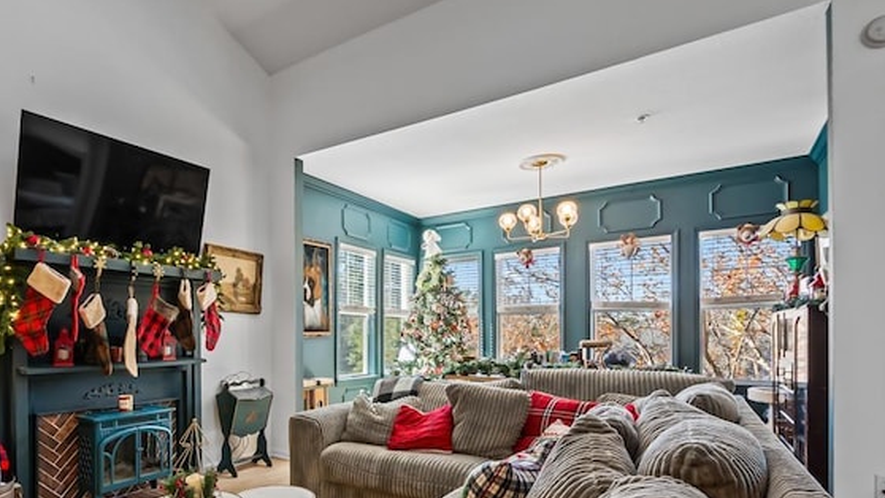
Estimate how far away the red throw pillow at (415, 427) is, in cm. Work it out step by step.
Edges: (390, 427), (453, 427)
True size: about 37.4 cm
Size in pixels = 453 - 390 = 63 px
Focal length: about 520 px
Depth = focal length * true size / size in pixels = 520 * 37.4 / 63 = 308.7 cm
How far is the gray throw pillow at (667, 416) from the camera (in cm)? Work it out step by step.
Edges: (639, 450), (708, 413)
True size: about 27.8 cm
Size in pixels = sqrt((708 - 639)^2 + (450 - 413)^2) = 78 px
Depth = focal length * true size / size in pixels = 520 * 27.8 / 78 = 185.3 cm
